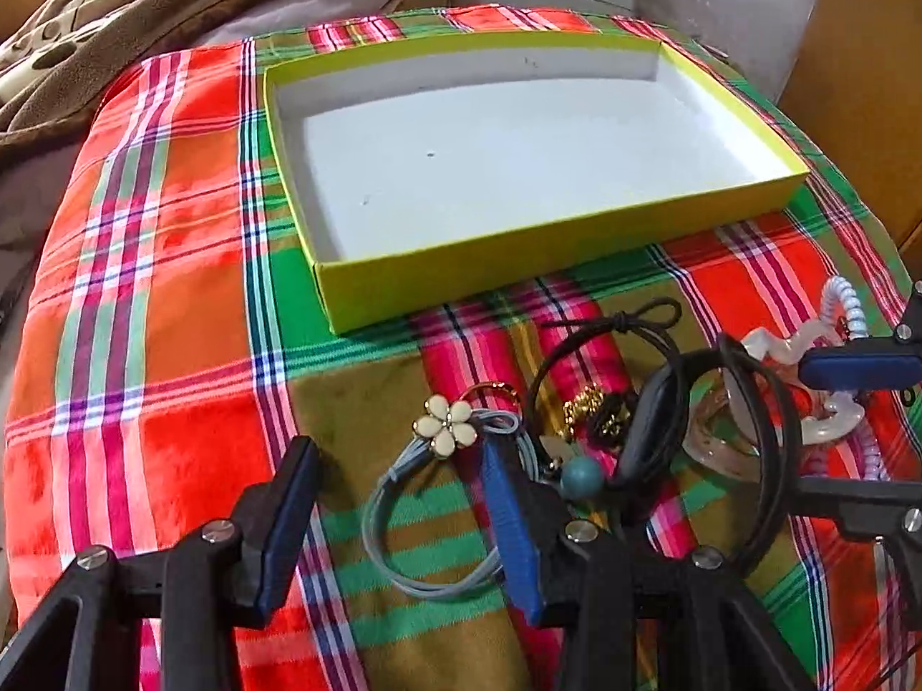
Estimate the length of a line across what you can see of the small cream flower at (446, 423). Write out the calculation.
Physical span ≈ 1.8 cm
Edges: (426, 403), (469, 446)
Span in pixels = √((469 − 426)² + (446 − 403)²) = 61 px
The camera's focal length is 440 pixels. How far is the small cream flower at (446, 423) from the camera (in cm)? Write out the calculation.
Depth = focal length × physical span / span in pixels = 440 × 1.8 / 61 = 13.0 cm
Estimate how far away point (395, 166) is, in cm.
18.7
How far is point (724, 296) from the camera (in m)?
0.150
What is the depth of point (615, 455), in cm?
11.9
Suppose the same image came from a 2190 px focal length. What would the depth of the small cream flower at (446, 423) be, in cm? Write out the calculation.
Depth = focal length × physical span / span in pixels = 2190 × 1.8 / 61 = 64.6 cm
